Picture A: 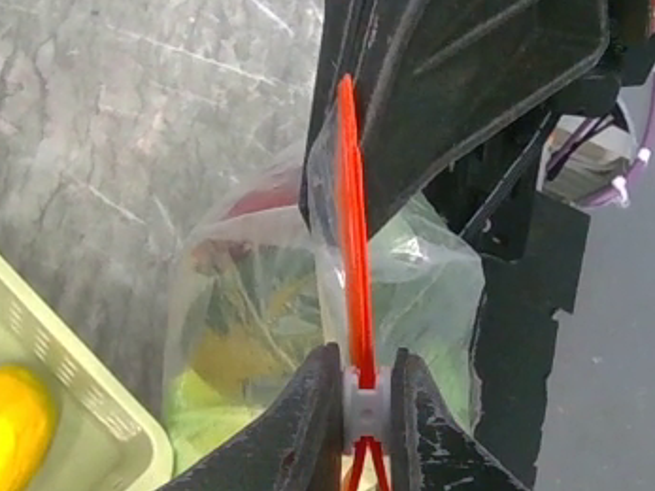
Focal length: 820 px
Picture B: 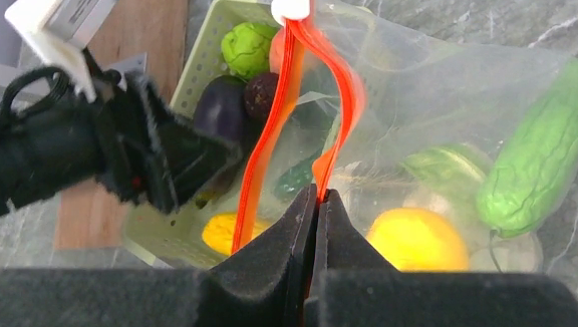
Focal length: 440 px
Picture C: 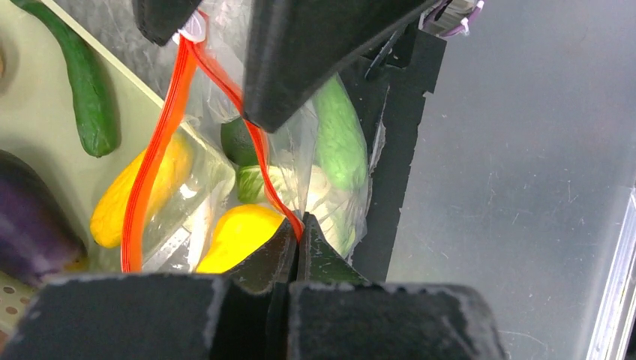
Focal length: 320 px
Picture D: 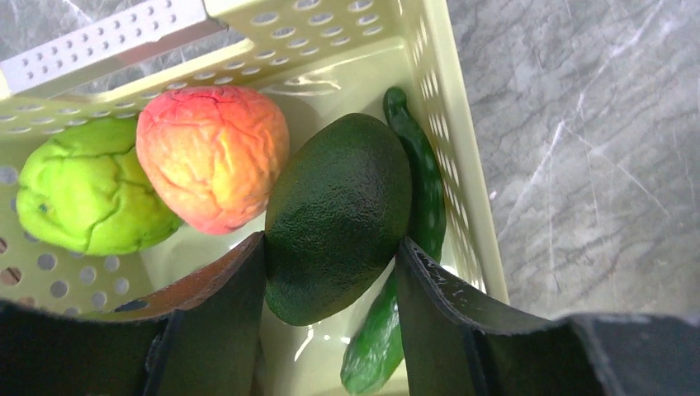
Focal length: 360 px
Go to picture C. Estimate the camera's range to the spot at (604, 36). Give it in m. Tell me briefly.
Maybe 0.455 m.

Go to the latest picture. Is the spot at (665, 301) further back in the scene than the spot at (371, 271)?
Yes

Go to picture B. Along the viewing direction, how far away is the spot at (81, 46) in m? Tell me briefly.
0.263 m, roughly.

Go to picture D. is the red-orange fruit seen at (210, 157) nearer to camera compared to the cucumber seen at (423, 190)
Yes

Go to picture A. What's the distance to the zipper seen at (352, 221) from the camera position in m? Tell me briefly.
I'd say 0.152 m.

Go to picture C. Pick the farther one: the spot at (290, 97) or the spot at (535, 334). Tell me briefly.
The spot at (535, 334) sits farther back.

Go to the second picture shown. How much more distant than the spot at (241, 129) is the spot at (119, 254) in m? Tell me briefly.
Close to 0.144 m.

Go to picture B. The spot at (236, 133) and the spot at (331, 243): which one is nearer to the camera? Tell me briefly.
The spot at (331, 243), by the look of it.

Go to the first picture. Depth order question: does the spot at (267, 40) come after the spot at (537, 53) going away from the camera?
Yes

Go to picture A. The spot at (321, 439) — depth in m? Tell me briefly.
Around 0.099 m.

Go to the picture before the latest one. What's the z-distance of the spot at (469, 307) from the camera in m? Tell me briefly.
Close to 0.032 m.

